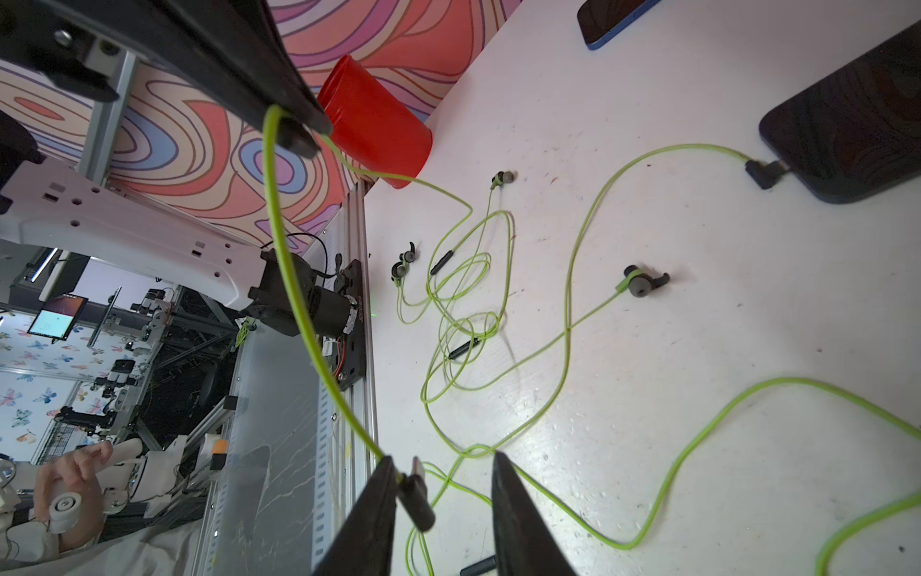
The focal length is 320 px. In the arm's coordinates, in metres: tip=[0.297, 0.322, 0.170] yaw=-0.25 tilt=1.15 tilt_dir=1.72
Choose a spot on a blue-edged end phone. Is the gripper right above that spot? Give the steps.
Blue-edged end phone: pixel (612, 18)
Spot straight below the gripper: (447, 471)
Error right in the picture ≈ 0.096 m
Error up in the picture ≈ 0.374 m
Picture right, in the arm's axes = (cos(yaw), sin(yaw)) = (cos(-0.25), sin(-0.25)) = (0.969, -0.247)
Picture up, in the arm's axes = (-sin(yaw), cos(yaw)) = (0.247, 0.969)
Move = error right * picture right + error up * picture up = 0.096 * (0.969, -0.247) + 0.374 * (0.247, 0.969) = (0.185, 0.339) m
Target = tip + move = (0.297, 0.322) + (0.185, 0.339) = (0.482, 0.661) m
Distance to move = sqrt(0.185^2 + 0.339^2) = 0.386 m
Lined up (within 0.02 m)? 0.386 >= 0.02, so no
